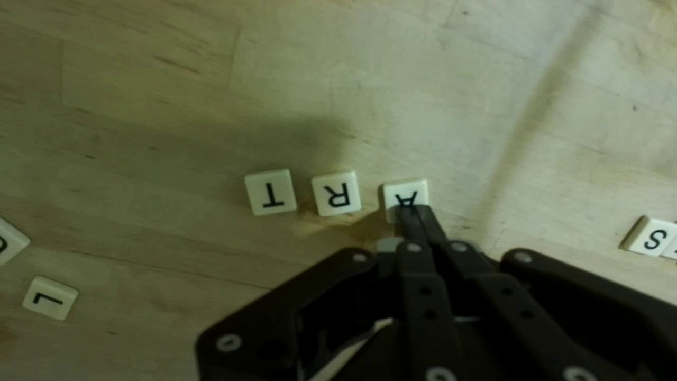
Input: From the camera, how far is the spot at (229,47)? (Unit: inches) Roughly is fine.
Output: I'd estimate 5 in.
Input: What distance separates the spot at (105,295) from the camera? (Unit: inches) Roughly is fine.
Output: 7 in from the camera.
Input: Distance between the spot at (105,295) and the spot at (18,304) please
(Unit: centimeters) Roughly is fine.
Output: roughly 4 cm
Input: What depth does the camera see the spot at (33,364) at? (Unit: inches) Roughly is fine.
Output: Somewhere near 8 in.
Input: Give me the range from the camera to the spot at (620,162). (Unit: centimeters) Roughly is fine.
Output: That's 17 cm.
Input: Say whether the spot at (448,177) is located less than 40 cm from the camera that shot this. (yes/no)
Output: Yes.
